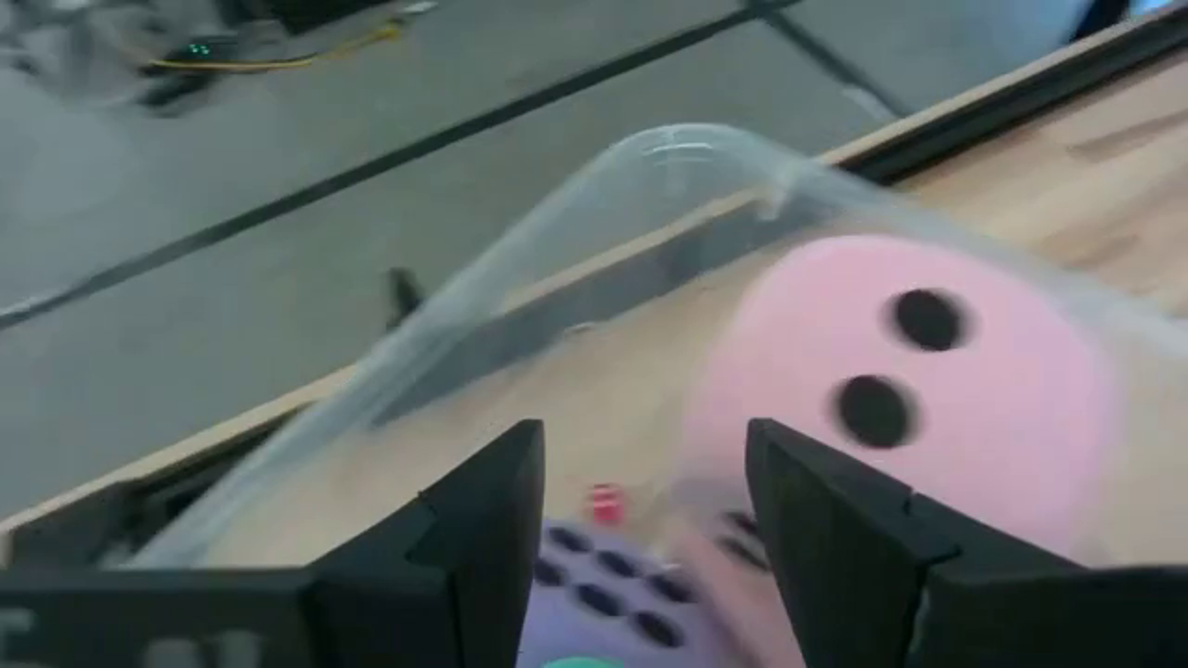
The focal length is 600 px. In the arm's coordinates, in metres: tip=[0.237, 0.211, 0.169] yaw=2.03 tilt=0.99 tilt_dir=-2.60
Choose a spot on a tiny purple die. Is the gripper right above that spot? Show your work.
Tiny purple die: at (617, 609)
Spot straight below the gripper: (674, 595)
Error right in the picture ≈ -0.017 m
Error up in the picture ≈ -0.007 m
Picture right, in the arm's axes = (cos(yaw), sin(yaw)) = (cos(2.03), sin(2.03)) = (-0.443, 0.896)
Picture up, in the arm's axes = (-sin(yaw), cos(yaw)) = (-0.896, -0.443)
Move = error right × picture right + error up × picture up = -0.017 × (-0.443, 0.896) + (-0.007) × (-0.896, -0.443) = (0.014, -0.012) m
New position = tip + move = (0.237, 0.211) + (0.014, -0.012) = (0.251, 0.199) m
Length of the move = √(0.014² + (-0.012)²) = 0.018 m
Lined up (within 0.02 m)? 0.018 < 0.02, so yes
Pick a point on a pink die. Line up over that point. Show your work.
Pink die: at (897, 349)
Spot straight below the gripper: (674, 595)
Error right in the picture ≈ 0.054 m
Error up in the picture ≈ 0.025 m
Picture right, in the arm's axes = (cos(yaw), sin(yaw)) = (cos(2.03), sin(2.03)) = (-0.443, 0.896)
Picture up, in the arm's axes = (-sin(yaw), cos(yaw)) = (-0.896, -0.443)
Move = error right × picture right + error up × picture up = 0.054 × (-0.443, 0.896) + 0.025 × (-0.896, -0.443) = (-0.046, 0.037) m
New position = tip + move = (0.237, 0.211) + (-0.046, 0.037) = (0.191, 0.248) m
Length of the move = √((-0.046)² + 0.037²) = 0.059 m
Lined up before the move (within 0.02 m)? 0.059 ≥ 0.02, so no
